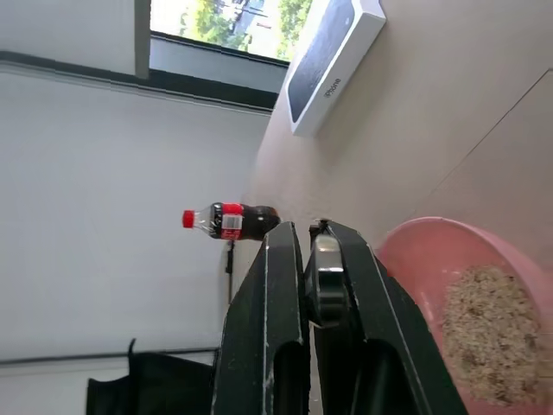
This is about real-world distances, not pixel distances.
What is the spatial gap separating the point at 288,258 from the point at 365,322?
0.85 inches

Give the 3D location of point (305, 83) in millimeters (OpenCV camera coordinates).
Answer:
(45, -166, 458)

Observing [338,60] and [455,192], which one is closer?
[455,192]

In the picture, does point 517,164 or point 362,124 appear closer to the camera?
point 517,164

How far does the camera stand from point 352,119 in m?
0.393

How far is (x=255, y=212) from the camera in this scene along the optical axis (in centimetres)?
57.8

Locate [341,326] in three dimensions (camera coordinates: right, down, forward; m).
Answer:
(0.013, 0.023, 0.065)

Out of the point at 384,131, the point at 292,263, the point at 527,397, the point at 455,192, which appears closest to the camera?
the point at 292,263

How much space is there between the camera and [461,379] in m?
0.203

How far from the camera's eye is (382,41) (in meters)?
0.349

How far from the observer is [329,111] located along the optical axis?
44.0 centimetres

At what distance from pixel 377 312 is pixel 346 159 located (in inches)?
13.71

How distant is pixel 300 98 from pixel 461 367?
14.53 inches

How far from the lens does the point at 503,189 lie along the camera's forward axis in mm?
202

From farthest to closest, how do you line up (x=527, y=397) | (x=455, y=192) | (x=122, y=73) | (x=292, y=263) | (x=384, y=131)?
(x=122, y=73) → (x=384, y=131) → (x=455, y=192) → (x=527, y=397) → (x=292, y=263)

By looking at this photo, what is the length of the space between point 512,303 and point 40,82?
104.9 centimetres

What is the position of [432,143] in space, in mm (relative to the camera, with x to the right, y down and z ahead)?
(127, -51, 270)

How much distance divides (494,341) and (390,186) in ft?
0.518

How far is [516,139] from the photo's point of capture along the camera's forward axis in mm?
202

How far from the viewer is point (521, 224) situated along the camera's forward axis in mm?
186

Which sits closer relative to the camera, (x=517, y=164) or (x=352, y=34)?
(x=517, y=164)

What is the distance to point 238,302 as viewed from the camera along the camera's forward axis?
0.218 feet

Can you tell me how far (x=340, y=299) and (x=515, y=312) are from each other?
16.6 cm
